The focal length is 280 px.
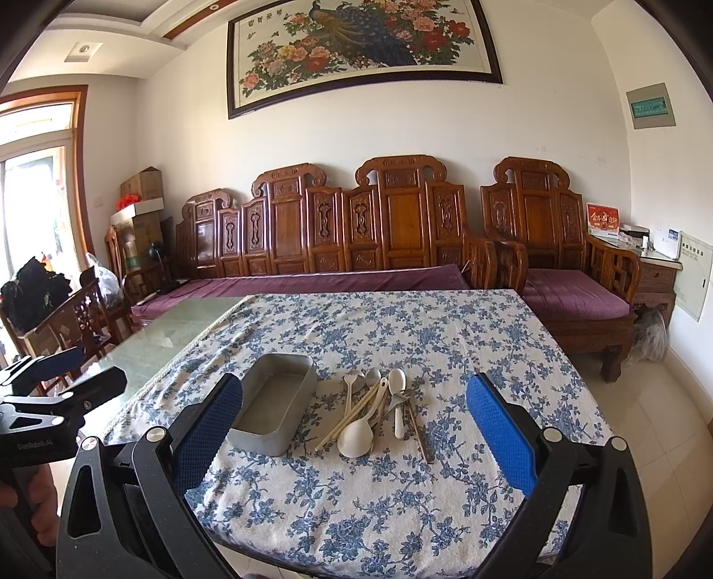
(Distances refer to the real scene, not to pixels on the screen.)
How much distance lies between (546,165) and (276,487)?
185.7 cm

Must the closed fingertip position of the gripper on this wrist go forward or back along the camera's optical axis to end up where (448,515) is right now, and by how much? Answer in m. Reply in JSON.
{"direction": "forward", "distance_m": 0.115}

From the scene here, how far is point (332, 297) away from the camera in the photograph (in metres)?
0.929

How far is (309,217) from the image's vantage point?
159.3 cm

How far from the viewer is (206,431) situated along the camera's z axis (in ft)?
0.260

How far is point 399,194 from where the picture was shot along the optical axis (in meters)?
1.455

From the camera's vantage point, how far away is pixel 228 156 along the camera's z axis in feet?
5.300

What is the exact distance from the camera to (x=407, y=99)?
127.3cm

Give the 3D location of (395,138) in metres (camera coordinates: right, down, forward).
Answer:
(0.236, -0.944, 1.389)

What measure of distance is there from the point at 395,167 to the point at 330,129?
18.78 inches

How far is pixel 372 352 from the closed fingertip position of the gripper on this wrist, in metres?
0.484

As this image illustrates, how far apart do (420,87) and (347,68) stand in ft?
1.516

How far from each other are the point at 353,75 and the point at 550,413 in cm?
183.4

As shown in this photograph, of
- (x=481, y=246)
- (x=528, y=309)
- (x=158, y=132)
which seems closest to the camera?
(x=528, y=309)

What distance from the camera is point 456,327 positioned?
0.662 m

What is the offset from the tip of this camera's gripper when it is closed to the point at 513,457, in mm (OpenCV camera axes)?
(51, 15, -61)

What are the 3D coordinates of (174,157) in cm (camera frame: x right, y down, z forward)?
(-150.4, -118.8, 168.5)

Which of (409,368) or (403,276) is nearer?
(409,368)

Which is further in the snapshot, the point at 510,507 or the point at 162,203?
the point at 162,203

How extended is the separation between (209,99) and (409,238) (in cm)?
185.2

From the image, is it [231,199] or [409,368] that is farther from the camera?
[231,199]

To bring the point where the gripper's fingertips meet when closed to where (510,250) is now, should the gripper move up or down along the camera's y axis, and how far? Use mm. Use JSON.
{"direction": "up", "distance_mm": 237}

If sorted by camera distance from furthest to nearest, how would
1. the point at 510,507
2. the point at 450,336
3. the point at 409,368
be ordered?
the point at 450,336
the point at 409,368
the point at 510,507

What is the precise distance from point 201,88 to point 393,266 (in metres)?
2.072

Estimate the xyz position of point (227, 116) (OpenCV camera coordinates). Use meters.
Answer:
(-0.906, -1.312, 1.480)

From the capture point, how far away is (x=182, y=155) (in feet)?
5.471

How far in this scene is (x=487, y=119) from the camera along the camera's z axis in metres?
1.210
